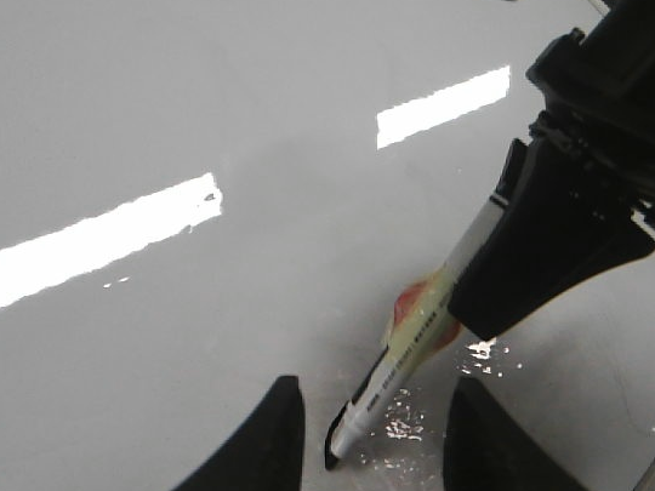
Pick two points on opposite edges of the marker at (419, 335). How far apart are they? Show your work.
Actual span ≈ 2.0 cm
Edge pixels: (398, 319), (436, 348)
Apparent span = sqrt((436 - 398)^2 + (348 - 319)^2) = 48 px
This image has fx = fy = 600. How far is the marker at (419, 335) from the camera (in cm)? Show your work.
Distance from the camera = focal length * actual span / apparent span = 600 * 2.0 / 48 = 25.0 cm
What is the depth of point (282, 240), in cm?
30.0
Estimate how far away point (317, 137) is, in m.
0.348
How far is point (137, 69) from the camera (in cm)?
31.4
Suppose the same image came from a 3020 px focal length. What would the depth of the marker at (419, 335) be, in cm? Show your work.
Distance from the camera = focal length * actual span / apparent span = 3020 * 2.0 / 48 = 125.8 cm
